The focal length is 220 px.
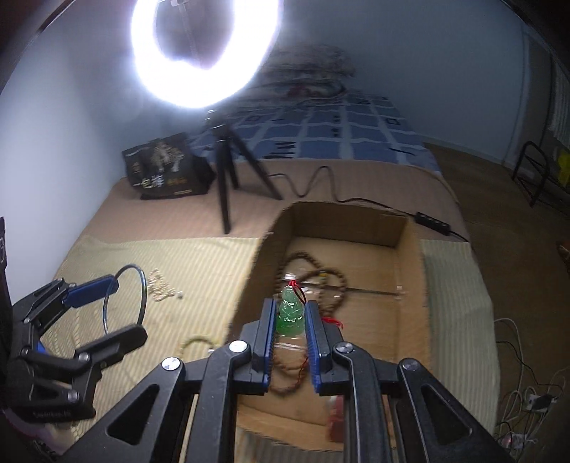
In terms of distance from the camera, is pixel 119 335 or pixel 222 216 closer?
pixel 119 335

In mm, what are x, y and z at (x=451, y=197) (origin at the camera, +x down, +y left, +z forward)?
(-108, -356, 364)

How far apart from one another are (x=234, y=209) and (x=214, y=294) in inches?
7.16

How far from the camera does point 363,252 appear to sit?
29.0cm

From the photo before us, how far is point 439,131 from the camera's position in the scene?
1142 millimetres

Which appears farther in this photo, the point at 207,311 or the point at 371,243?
the point at 371,243

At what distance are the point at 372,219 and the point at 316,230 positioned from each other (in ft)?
0.261

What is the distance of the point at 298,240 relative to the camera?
1.039 ft

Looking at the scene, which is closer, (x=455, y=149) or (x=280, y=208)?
(x=280, y=208)

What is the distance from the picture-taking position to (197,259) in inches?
12.94

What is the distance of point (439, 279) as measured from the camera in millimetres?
246

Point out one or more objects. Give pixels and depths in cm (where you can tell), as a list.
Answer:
- black bag (164, 167): 41.3 cm
- yellow mat (199, 271): 31.3 cm
- black tripod (222, 172): 32.2 cm
- green gourd pendant (290, 313): 11.7 cm
- brown bead necklace (313, 271)
- cardboard box (409, 271): 22.5 cm

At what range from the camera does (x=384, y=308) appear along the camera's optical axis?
0.235 meters

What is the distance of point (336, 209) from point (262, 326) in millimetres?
215

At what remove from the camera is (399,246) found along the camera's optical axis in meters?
0.270

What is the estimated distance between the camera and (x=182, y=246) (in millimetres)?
350

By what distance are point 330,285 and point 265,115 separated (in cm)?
86.2

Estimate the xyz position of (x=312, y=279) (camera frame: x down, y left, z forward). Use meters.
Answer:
(0.039, -0.032, 0.271)
